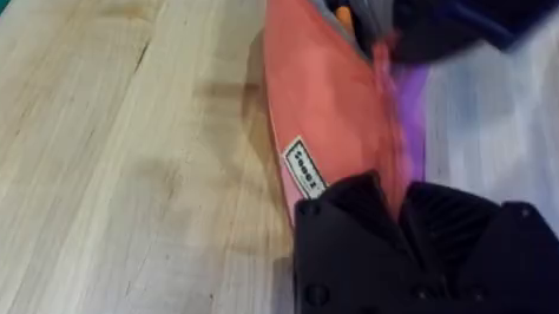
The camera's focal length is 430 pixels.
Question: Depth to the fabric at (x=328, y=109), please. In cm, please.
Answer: Around 20.7 cm.

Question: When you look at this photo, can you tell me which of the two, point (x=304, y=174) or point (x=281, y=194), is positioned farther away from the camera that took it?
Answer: Point (x=281, y=194).

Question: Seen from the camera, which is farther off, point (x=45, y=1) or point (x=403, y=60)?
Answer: Point (x=45, y=1).

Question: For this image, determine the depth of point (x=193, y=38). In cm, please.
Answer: Around 32.9 cm.

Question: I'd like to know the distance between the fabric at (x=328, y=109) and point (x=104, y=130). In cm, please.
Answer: Around 16.3 cm.

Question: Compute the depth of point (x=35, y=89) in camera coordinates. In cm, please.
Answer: Around 30.2 cm.

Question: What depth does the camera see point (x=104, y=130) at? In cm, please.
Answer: Around 28.9 cm.

